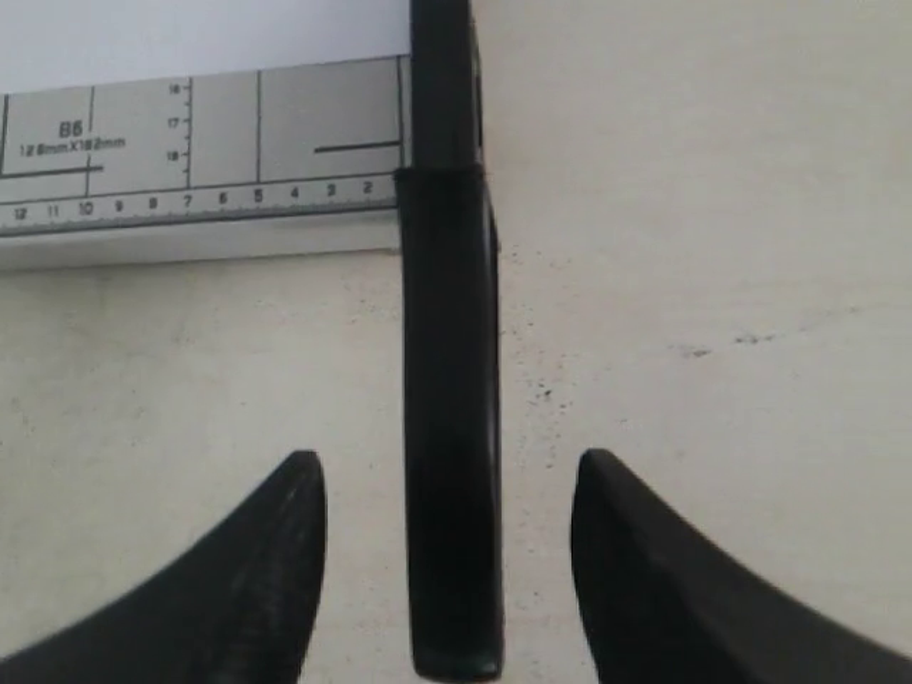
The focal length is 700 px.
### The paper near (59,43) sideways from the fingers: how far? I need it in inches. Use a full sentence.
The off-center distance of the paper near (59,43) from the gripper centerline is 4.5 in to the left.

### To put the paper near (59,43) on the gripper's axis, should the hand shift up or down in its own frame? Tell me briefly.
It's up in the gripper's frame.

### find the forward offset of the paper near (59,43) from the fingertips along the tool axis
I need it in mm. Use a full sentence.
Along the gripper's pointing direction, the paper near (59,43) lies ahead of the fingertips by 123 mm.

